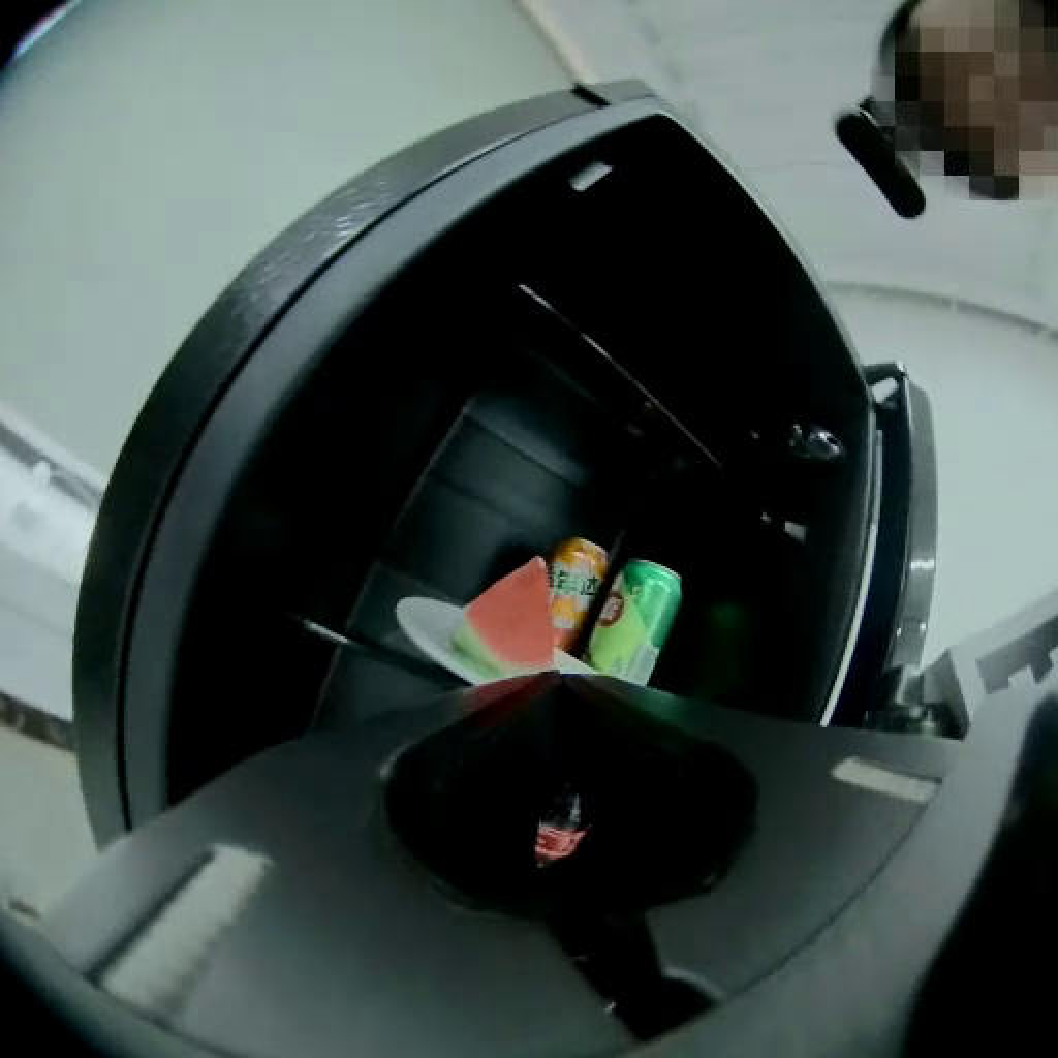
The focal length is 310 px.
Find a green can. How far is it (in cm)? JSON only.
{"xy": [629, 637], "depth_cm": 24.9}
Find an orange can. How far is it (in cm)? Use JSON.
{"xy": [577, 567], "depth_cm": 30.0}
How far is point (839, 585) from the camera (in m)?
0.193
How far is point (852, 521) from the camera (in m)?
0.202
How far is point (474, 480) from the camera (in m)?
0.367
